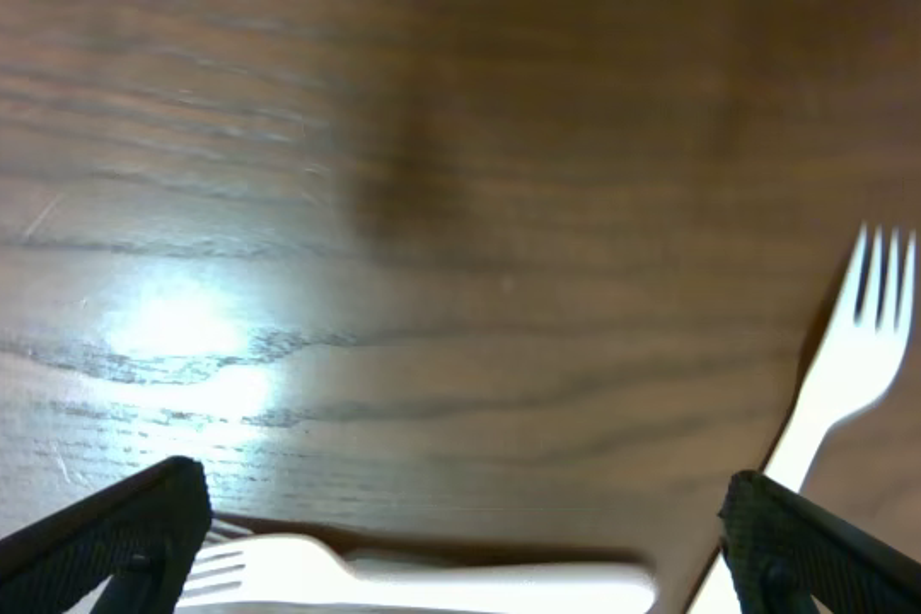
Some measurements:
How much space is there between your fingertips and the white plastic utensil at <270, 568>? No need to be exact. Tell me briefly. It's 118 millimetres.
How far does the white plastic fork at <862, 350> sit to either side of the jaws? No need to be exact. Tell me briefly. That's 115 millimetres right.
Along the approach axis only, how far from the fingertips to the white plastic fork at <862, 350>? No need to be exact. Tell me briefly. Approx. 67 millimetres.
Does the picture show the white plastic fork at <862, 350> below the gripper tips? No.
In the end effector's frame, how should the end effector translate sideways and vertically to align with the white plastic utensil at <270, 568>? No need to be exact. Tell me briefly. You'd move 63 millimetres left and 83 millimetres down.
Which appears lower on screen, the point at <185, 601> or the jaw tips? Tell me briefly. The point at <185, 601> is lower in the photo.
